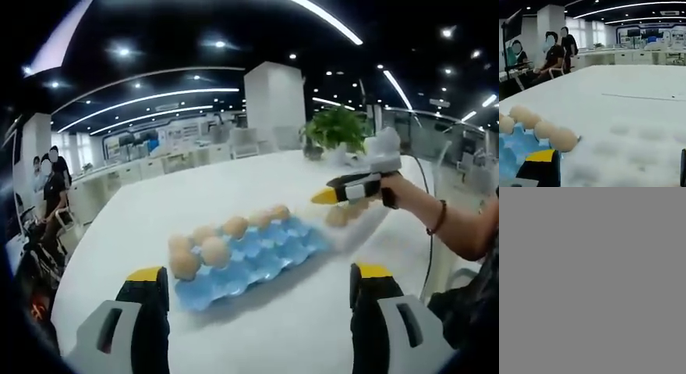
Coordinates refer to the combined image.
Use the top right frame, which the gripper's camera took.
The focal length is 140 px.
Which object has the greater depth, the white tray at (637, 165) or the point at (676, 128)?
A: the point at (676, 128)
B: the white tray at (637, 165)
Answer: A
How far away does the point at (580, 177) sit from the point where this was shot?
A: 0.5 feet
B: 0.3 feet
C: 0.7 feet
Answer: A
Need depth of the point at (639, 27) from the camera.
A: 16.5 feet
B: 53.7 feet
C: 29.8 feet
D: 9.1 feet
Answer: A
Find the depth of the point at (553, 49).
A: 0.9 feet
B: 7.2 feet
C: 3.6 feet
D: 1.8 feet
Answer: B
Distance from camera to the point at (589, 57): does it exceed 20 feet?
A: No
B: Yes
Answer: A
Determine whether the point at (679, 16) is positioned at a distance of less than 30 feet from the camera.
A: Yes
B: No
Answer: A
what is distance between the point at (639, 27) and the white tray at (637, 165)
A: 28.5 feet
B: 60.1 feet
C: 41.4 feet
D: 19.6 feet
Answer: D
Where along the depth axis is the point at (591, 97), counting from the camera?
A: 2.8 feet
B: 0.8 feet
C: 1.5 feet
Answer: C
